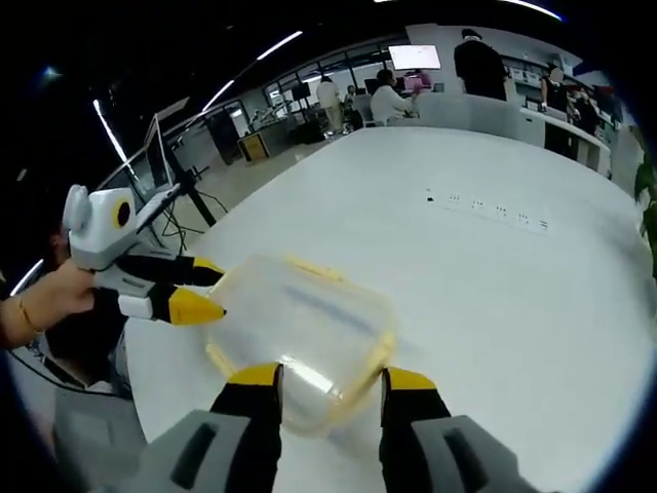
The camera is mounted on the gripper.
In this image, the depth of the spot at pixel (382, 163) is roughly 0.46 m.
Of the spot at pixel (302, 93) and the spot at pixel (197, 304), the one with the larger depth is the spot at pixel (302, 93).
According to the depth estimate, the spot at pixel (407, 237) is 0.27 m from the camera.
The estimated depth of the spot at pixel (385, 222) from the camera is 0.31 m.
